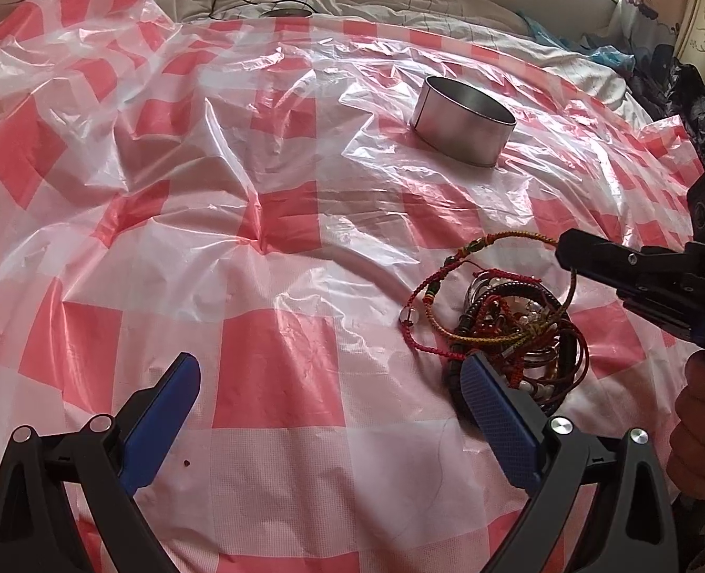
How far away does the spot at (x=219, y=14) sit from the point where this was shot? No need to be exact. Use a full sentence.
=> The spot at (x=219, y=14) has a depth from the camera of 0.44 m.
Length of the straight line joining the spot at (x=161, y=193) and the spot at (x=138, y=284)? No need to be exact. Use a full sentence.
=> The vector from the spot at (x=161, y=193) to the spot at (x=138, y=284) has a length of 0.08 m.
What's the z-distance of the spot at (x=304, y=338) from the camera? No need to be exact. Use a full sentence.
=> The distance between the lens and the spot at (x=304, y=338) is 0.14 m.
